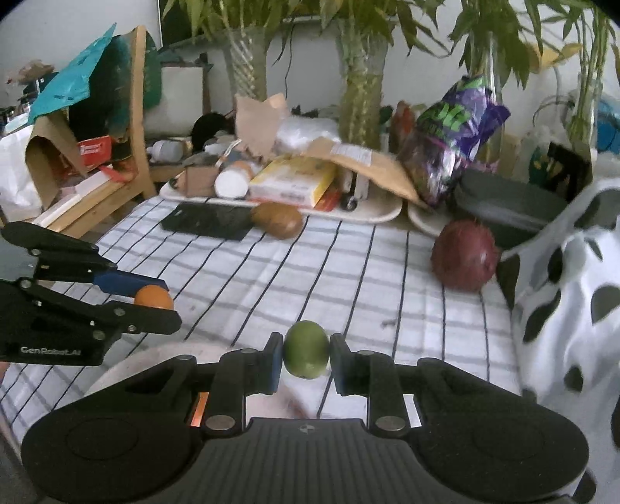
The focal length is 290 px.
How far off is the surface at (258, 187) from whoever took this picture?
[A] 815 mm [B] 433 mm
[B]
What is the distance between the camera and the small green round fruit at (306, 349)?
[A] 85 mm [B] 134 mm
[B]
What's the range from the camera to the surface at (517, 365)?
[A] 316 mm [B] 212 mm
[B]
